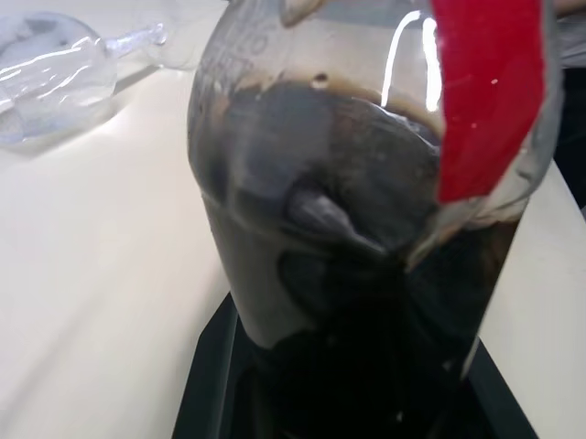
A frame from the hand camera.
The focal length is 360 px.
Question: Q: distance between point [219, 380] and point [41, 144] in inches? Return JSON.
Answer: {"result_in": 10}

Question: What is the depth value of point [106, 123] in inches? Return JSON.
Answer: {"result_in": 10}

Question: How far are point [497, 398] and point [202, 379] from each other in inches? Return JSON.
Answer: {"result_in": 2}

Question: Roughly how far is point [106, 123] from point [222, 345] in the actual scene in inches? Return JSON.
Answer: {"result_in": 10}

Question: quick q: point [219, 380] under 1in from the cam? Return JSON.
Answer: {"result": false}

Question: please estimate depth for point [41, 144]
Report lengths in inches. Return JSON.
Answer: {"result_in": 9}

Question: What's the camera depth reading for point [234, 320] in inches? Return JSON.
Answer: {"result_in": 3}

